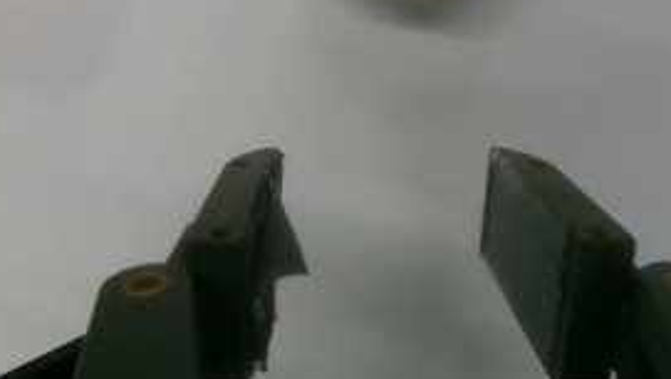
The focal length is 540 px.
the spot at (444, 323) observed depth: 13.3cm
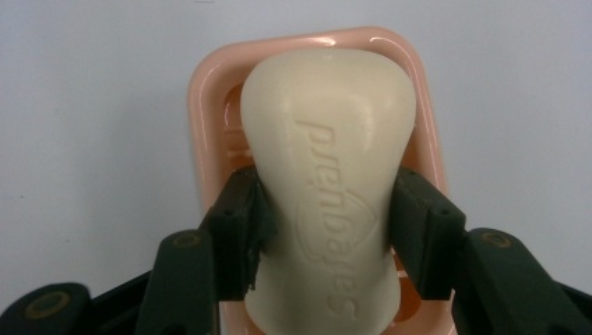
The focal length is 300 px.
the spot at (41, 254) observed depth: 12.3cm
